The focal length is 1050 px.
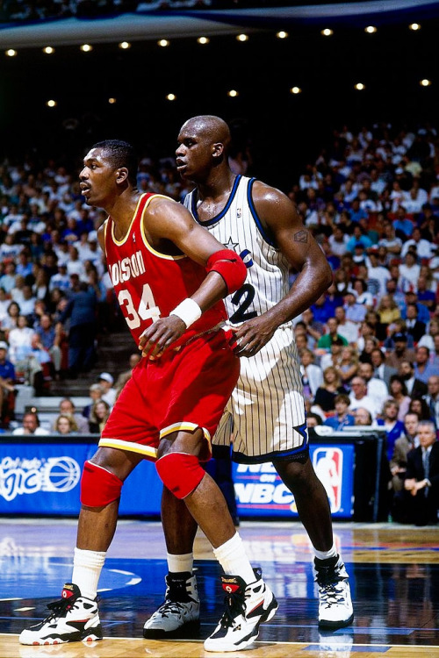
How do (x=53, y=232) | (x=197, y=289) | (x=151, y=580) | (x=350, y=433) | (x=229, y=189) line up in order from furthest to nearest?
(x=53, y=232) > (x=350, y=433) > (x=151, y=580) > (x=229, y=189) > (x=197, y=289)

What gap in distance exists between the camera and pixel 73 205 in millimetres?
18266

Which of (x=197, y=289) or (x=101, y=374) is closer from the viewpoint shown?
(x=197, y=289)

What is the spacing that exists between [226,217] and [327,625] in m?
1.74

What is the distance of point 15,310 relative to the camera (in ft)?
48.3

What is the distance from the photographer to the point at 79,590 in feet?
12.8

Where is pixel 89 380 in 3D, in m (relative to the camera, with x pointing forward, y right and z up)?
(14.80, -1.84, -0.72)

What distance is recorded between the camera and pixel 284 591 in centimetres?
514

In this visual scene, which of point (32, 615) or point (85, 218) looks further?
point (85, 218)

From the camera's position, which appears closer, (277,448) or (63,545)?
(277,448)

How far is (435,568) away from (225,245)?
9.18ft

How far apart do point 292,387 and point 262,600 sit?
99 cm

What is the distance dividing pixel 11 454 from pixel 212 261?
23.7ft

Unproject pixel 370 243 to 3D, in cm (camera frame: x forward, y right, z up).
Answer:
(1467, 212, 120)

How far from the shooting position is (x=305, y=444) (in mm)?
4383

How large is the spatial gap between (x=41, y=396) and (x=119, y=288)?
402 inches

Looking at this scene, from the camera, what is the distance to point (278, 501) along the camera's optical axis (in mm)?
9906

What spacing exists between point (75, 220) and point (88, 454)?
805cm

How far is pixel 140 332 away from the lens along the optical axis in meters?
4.15

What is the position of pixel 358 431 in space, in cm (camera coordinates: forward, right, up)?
(1011, 134, -99)

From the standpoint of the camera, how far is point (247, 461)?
4445mm

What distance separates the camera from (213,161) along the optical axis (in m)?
4.50

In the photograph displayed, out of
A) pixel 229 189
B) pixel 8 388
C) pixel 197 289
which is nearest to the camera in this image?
pixel 197 289
